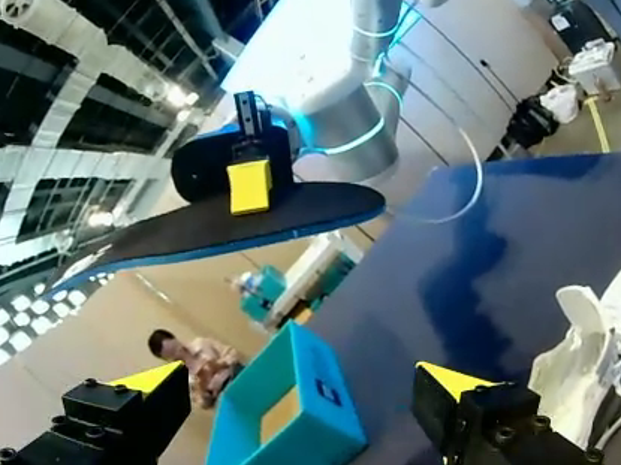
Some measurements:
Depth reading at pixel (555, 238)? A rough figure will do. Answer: Pixel (555, 238) is at a depth of 39cm.
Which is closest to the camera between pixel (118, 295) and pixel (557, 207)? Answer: Between pixel (557, 207) and pixel (118, 295), the nearer to the camera turns out to be pixel (557, 207).
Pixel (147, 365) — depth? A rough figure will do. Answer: Pixel (147, 365) has a depth from the camera of 209cm.
